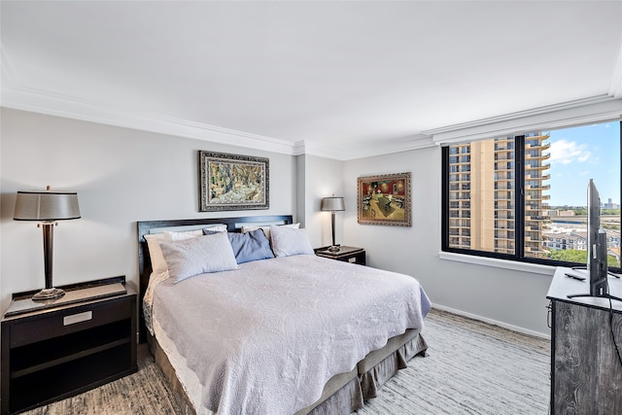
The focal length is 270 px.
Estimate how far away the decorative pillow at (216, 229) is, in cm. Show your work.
Edge pixels: (202, 232), (226, 227)
Real size ≈ 30.0 cm
Apparent size = √((226 − 202)² + (232 − 227)²) = 25 px
Distance from the camera = focal length × real size ÷ apparent size = 270 × 30.0 ÷ 25 = 324.0 cm
